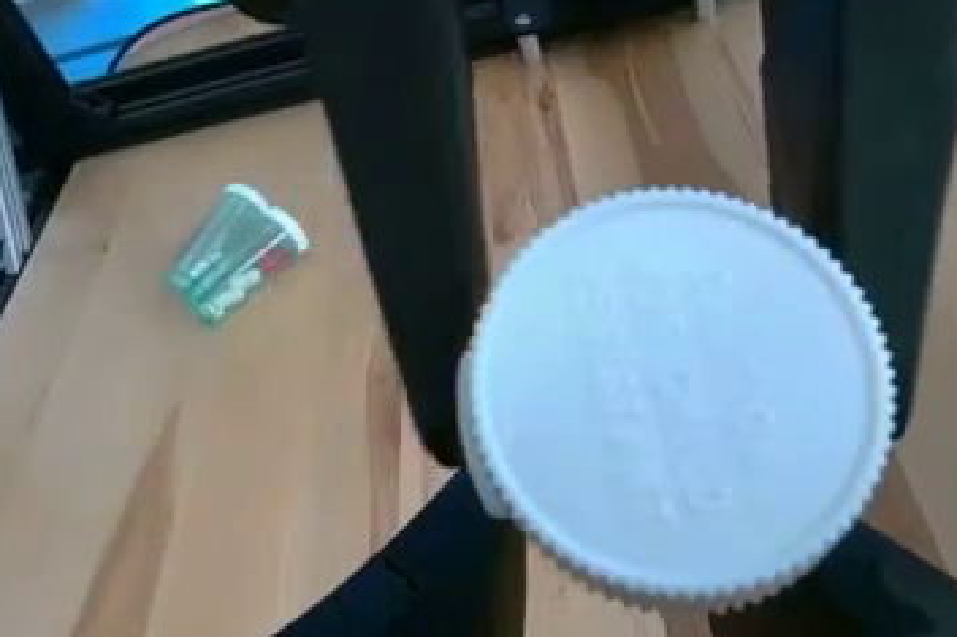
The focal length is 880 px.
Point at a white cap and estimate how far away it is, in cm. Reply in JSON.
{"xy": [681, 378], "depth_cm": 6.7}
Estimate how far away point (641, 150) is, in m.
0.443
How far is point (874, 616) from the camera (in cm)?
6.4
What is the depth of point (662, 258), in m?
0.070
